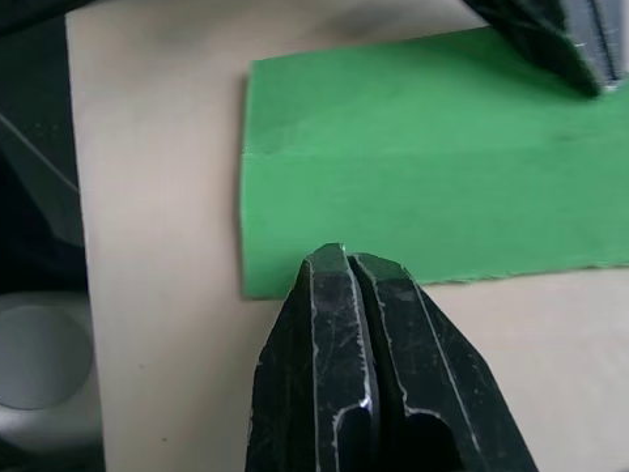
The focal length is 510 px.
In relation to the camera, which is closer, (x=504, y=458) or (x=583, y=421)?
(x=504, y=458)

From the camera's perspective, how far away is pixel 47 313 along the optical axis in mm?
294

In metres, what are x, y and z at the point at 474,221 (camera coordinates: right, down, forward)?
(0.035, -0.003, 0.111)

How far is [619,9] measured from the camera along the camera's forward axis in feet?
0.357

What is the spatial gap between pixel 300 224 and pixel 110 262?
4.6cm

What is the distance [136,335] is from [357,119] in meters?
0.072

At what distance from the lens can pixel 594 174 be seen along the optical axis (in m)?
0.111

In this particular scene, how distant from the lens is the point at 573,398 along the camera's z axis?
94 millimetres

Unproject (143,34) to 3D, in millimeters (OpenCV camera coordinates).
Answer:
(-55, -65, 160)

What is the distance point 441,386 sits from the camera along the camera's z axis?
6.2 cm

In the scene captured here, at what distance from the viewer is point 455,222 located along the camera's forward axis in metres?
0.111

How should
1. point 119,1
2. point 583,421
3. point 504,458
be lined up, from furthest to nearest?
point 119,1 > point 583,421 > point 504,458

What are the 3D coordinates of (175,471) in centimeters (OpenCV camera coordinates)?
(-2.5, 4.3, 9.5)

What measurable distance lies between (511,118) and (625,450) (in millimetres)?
72

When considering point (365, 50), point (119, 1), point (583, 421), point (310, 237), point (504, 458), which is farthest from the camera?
point (119, 1)

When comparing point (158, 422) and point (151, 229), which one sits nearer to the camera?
point (158, 422)

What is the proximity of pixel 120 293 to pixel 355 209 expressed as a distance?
0.185 ft

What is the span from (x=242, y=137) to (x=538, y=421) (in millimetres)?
91

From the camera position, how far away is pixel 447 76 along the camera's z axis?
0.424ft

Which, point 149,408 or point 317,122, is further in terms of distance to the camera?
point 317,122

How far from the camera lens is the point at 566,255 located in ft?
0.342

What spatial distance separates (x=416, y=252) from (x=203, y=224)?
0.163 feet

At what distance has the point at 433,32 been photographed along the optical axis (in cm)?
13.7
